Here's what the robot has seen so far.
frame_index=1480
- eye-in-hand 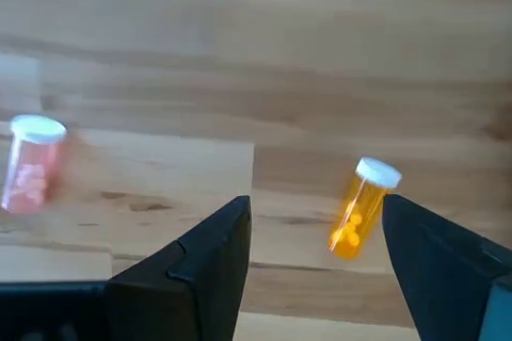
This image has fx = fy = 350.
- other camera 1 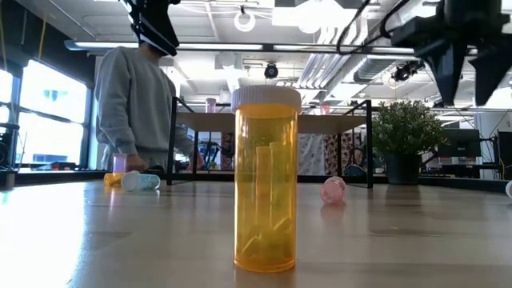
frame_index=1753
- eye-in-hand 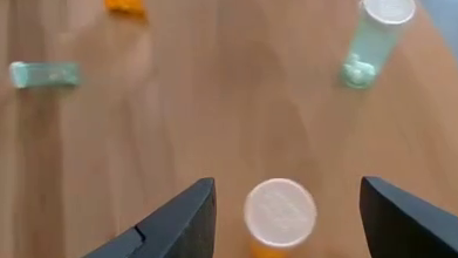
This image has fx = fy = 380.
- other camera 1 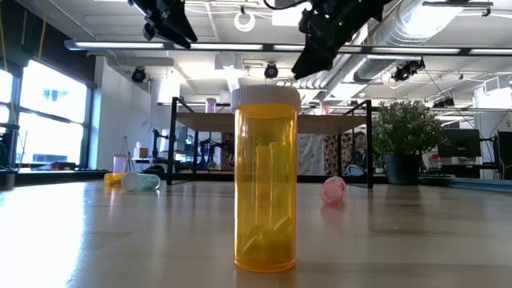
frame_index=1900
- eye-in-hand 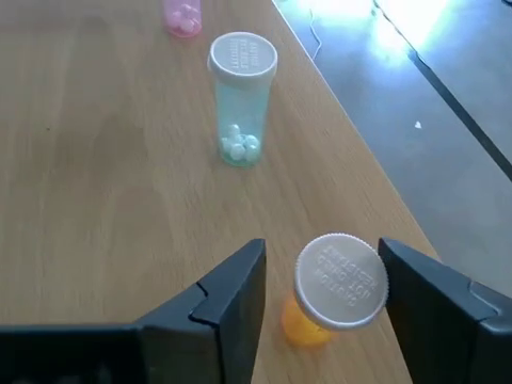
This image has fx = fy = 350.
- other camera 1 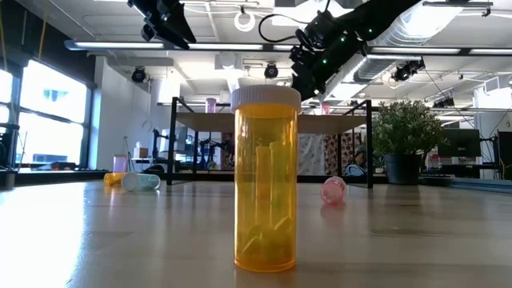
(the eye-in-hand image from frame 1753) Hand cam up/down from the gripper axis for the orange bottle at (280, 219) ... down
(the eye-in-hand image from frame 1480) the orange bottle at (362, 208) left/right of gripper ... right
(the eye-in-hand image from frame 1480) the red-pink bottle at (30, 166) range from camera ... 24 centimeters
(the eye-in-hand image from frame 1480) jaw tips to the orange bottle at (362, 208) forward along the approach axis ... 11 centimeters
